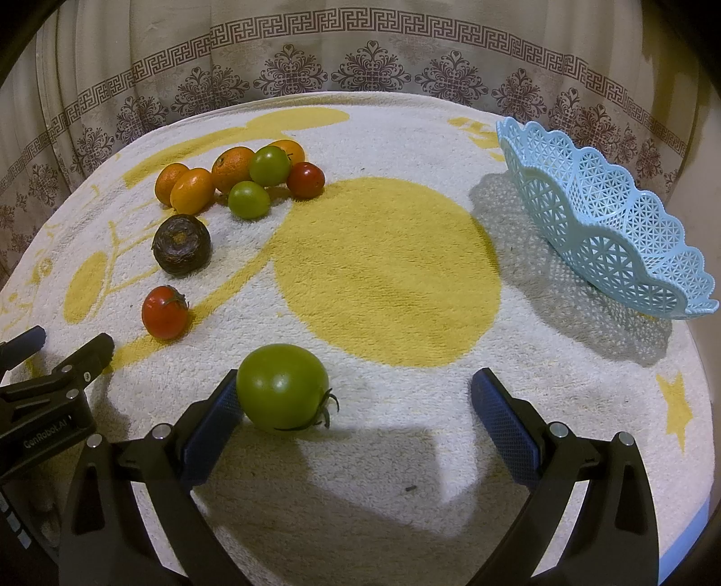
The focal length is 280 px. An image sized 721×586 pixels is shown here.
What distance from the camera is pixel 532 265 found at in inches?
5.80

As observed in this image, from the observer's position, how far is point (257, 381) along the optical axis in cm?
8.8

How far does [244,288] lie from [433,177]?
17.0 centimetres

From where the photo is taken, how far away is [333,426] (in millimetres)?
103

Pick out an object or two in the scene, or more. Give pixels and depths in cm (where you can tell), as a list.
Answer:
- green tomato (283, 386): 8.7 cm
- blue lattice basket (604, 226)
- dark brown fruit (181, 244): 14.3 cm
- patterned curtain (361, 59): 36.4 cm
- small red tomato (305, 180): 18.4 cm

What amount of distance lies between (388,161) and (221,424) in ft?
0.769

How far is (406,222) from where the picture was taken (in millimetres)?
175

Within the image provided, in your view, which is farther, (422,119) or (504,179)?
(422,119)

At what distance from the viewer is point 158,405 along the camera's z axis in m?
0.102

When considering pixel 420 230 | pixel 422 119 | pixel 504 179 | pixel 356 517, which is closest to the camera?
pixel 356 517

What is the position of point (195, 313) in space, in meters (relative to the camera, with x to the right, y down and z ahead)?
(-0.089, 0.010, 0.135)

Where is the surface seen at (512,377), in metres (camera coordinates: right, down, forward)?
(0.071, 0.038, 0.108)

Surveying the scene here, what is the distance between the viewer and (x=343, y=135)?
0.269 meters

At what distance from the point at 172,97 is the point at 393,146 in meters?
0.504

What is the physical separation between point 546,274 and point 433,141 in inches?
7.46

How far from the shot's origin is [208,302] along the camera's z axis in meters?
0.140

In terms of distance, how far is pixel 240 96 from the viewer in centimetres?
40.1

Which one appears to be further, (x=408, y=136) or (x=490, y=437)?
(x=408, y=136)
